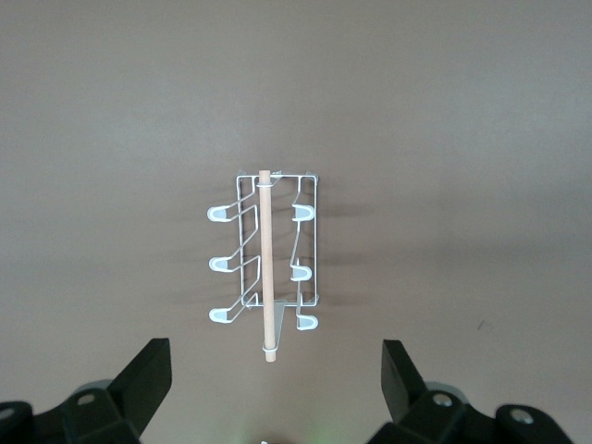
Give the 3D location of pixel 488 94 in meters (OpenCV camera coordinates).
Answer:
(0.303, -0.209, 0.567)

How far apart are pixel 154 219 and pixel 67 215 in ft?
0.51

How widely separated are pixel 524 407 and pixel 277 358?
1.992 feet

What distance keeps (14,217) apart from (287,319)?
20.34 inches

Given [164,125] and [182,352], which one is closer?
[164,125]

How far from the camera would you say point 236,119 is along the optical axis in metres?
0.59

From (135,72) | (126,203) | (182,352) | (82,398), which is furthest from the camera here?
(182,352)

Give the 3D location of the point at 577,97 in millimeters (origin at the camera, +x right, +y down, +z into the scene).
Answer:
(442, -204, 564)

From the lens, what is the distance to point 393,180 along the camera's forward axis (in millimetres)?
597

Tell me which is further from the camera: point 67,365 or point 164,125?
point 67,365

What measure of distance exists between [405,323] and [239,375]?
0.32 meters

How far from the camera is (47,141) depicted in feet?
1.98

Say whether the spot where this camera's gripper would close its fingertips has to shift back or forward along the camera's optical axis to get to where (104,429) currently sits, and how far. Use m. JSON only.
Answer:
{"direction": "back", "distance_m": 0.078}

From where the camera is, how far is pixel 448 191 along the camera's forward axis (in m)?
0.60

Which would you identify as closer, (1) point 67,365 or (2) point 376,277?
(2) point 376,277

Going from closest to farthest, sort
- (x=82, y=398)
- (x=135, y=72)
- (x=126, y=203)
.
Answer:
(x=82, y=398)
(x=135, y=72)
(x=126, y=203)

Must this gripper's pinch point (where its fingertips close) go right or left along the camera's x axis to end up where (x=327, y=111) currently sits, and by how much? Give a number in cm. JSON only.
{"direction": "right", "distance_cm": 5.7}

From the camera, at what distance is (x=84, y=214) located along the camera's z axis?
24.56 inches

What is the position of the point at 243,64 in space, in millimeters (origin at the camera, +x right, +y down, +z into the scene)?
(-88, -259, 571)

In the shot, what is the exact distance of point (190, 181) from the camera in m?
0.61

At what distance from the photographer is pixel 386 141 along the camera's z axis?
0.59 metres

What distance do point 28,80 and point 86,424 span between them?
2.269ft

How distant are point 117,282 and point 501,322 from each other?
0.70m

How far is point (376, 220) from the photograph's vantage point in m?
0.61

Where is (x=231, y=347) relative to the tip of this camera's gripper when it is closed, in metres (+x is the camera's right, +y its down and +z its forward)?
(-0.114, 0.163, 0.499)

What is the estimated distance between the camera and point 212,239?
24.64 inches

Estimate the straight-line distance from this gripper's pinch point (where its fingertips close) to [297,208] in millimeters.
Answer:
296
